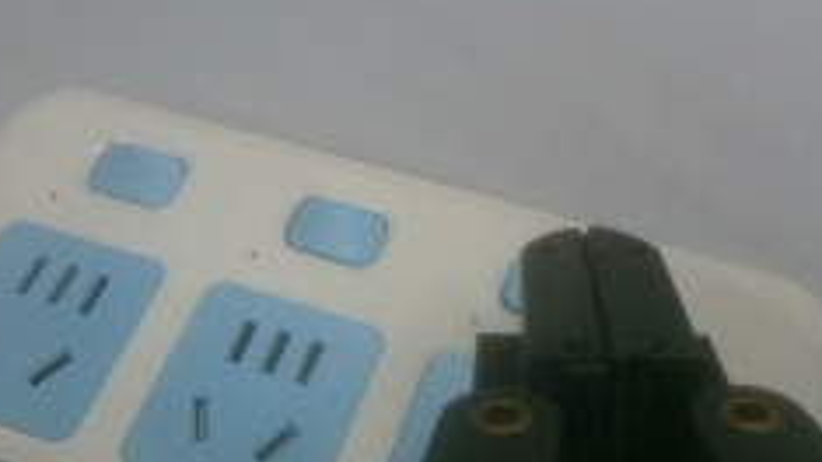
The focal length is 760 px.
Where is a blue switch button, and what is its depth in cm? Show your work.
Position in the image: (341, 232)
Endpoints: (292, 217), (382, 244)
Size in the image = √((382 − 292)² + (244 − 217)²) = 94 px
Actual size ≈ 1.8 cm
Distance from the camera = focal length × actual size ÷ size in the image = 760 × 1.8 ÷ 94 = 14.6 cm
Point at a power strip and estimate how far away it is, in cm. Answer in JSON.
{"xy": [187, 302], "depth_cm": 13.4}
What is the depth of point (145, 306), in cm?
13.3
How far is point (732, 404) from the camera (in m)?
0.07
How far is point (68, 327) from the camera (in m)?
0.13
